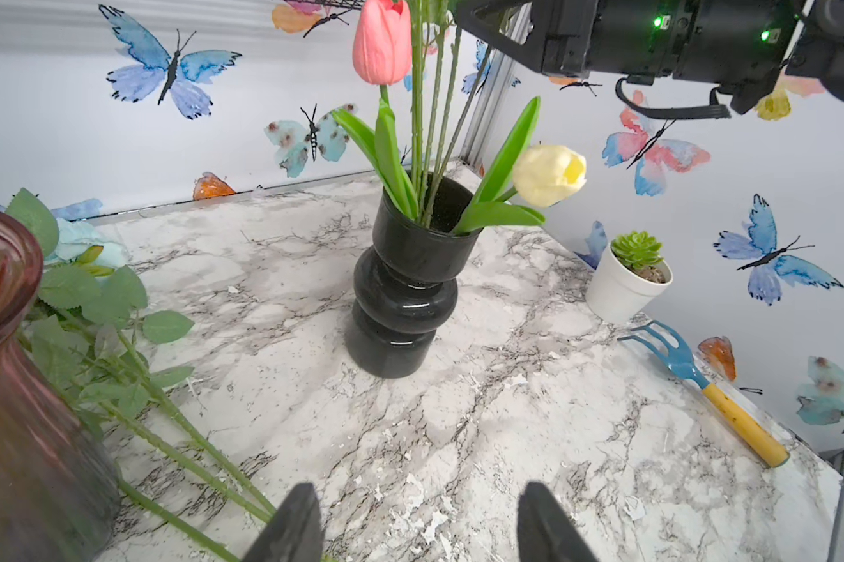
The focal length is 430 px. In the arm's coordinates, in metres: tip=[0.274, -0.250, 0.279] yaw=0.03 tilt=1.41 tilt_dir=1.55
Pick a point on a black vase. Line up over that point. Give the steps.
Black vase: pixel (403, 297)
Where the gripper would land: below the image
Error right in the image ≈ 0.038 m
Error up in the image ≈ 0.246 m
Image right, in the arm's axes = (cos(yaw), sin(yaw)) = (cos(0.03), sin(0.03)) = (1.000, 0.030)
Image up, in the arm's axes = (-sin(yaw), cos(yaw)) = (-0.030, 1.000)
Move = error right × image right + error up × image up = 0.038 × (1.000, 0.030) + 0.246 × (-0.030, 1.000) = (0.031, 0.247) m
Goal = tip + move = (0.274, -0.250) + (0.031, 0.247) = (0.305, -0.003) m
Length of the move = √(0.031² + 0.247²) = 0.249 m
Already lined up (within 0.02 m)? 0.249 ≥ 0.02, so no
